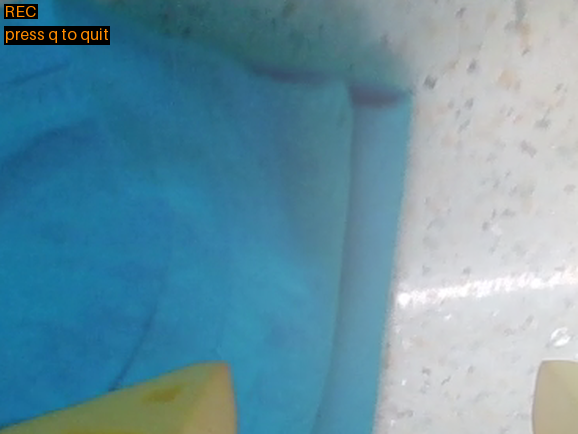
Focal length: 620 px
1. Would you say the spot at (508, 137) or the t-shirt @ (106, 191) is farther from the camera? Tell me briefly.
The more distant is the t-shirt @ (106, 191).
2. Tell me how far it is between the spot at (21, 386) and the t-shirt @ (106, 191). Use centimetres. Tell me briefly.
Somewhere around 6.9 cm.
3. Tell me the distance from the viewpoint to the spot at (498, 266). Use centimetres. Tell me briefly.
12.5 cm from the camera.
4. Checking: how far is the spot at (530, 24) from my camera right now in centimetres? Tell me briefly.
Around 10.1 cm.
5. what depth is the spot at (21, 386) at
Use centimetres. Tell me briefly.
Approximately 17.3 cm.
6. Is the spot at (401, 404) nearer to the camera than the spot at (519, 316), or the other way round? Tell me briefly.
The spot at (519, 316) is nearer the lens.
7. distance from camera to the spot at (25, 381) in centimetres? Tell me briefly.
Close to 17.2 cm.
